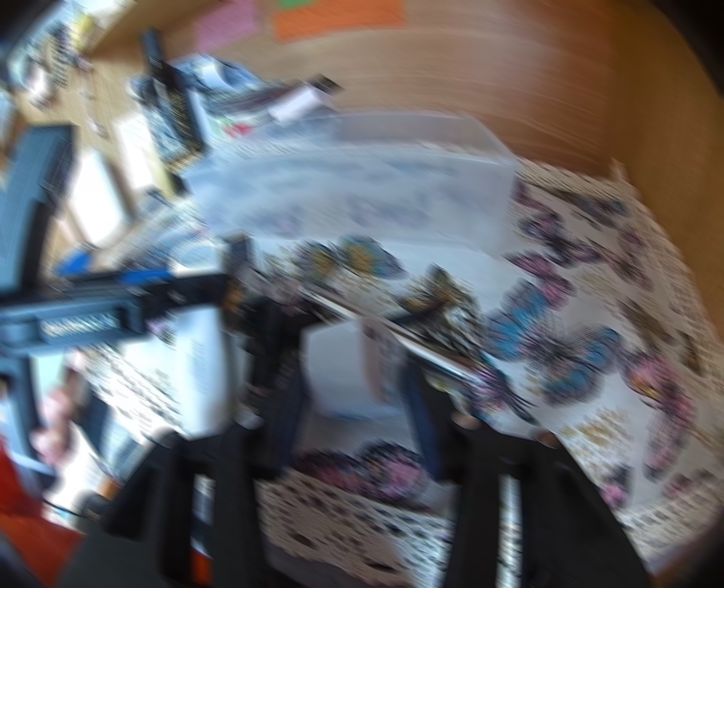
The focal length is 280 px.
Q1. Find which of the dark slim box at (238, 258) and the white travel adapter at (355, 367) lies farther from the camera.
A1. the dark slim box

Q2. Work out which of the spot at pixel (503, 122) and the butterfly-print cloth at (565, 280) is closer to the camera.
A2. the butterfly-print cloth at (565, 280)

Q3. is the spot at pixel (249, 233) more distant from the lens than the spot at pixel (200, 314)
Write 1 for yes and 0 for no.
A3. 1

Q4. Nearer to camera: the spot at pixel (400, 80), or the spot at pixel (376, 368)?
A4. the spot at pixel (376, 368)

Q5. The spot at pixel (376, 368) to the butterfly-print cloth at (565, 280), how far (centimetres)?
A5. 16.6 cm

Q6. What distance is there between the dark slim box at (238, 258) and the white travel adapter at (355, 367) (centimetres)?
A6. 14.4 cm

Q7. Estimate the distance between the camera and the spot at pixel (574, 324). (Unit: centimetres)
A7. 13.4 cm

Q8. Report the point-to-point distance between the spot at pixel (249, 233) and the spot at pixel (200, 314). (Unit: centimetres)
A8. 11.1 cm

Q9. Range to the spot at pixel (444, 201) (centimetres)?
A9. 16.9 cm

